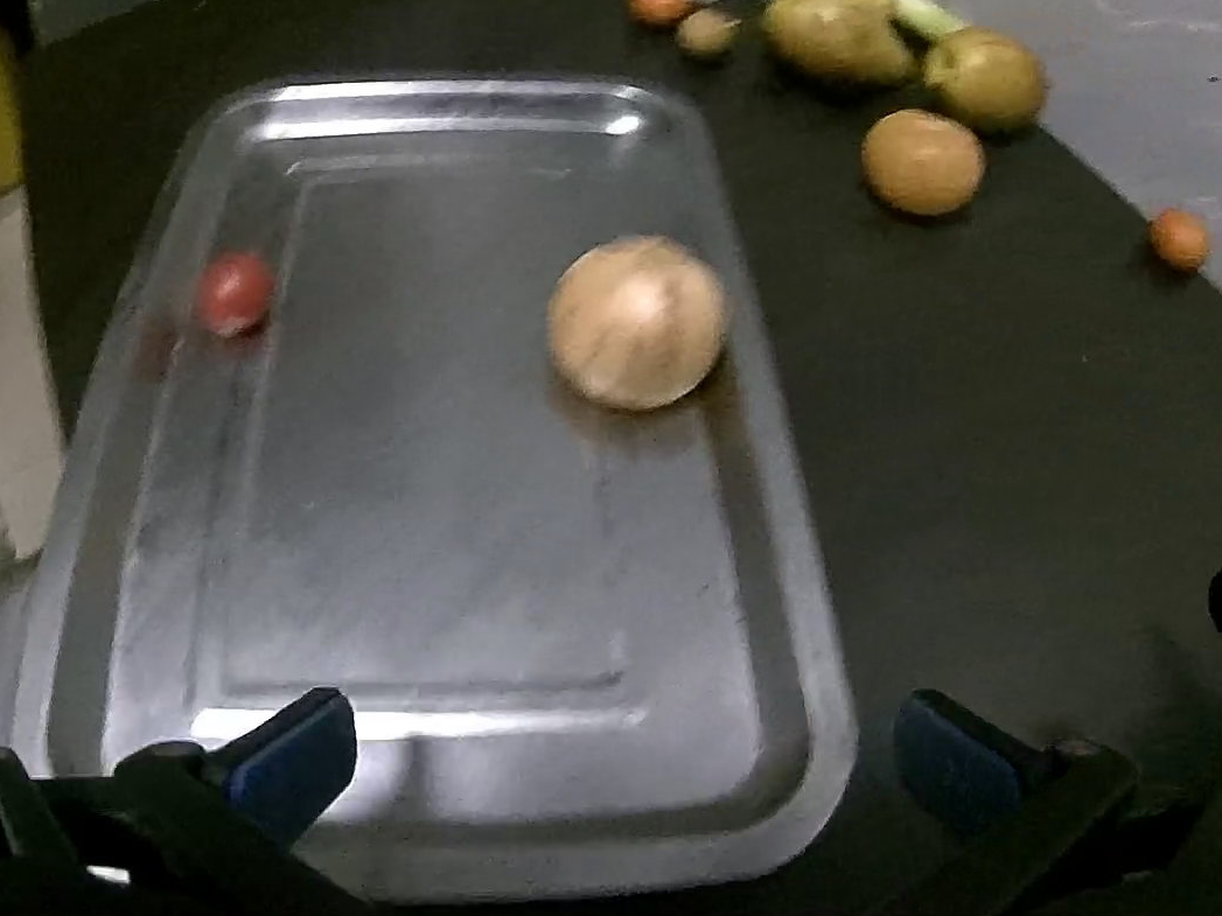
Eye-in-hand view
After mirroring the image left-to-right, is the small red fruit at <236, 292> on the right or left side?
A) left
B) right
B)
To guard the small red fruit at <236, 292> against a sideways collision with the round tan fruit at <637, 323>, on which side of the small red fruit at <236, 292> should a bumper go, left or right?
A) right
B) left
A)
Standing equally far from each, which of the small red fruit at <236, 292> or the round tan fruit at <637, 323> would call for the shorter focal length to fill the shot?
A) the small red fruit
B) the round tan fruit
B)
